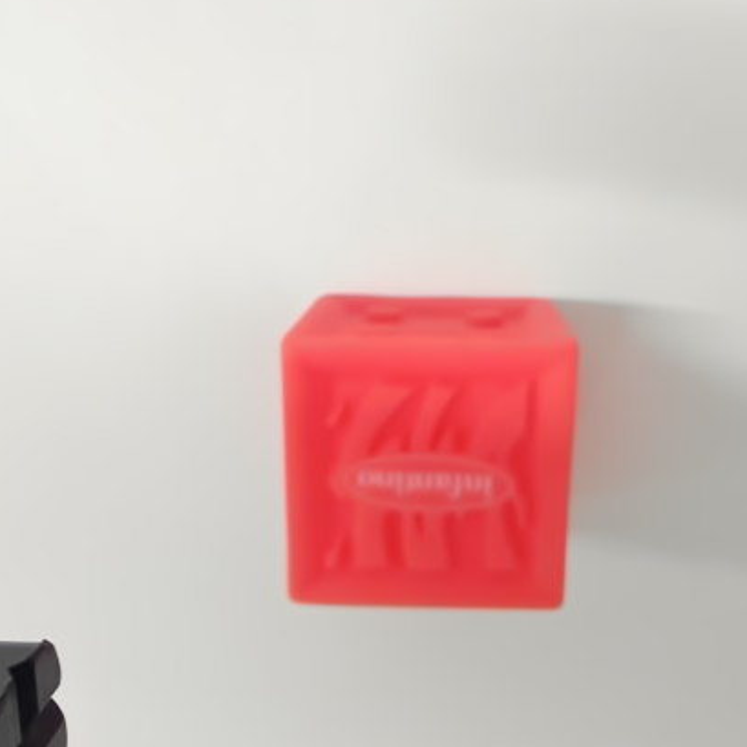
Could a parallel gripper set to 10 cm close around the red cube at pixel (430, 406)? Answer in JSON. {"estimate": true}
